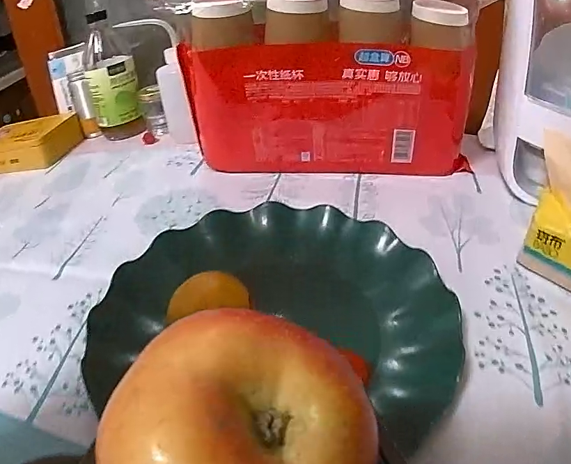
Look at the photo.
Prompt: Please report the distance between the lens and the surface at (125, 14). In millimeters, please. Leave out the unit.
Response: 581

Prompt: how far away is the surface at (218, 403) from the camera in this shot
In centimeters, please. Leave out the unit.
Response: 8

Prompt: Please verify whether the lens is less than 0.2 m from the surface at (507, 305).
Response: no

